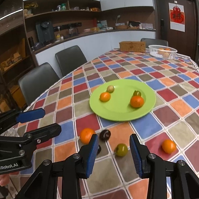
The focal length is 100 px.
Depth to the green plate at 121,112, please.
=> 29.4 cm.
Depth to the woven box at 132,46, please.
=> 86.0 cm.
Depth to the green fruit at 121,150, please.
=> 18.6 cm.
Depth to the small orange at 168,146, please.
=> 16.1 cm.
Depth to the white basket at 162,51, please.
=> 63.3 cm.
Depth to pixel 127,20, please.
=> 166.5 cm.
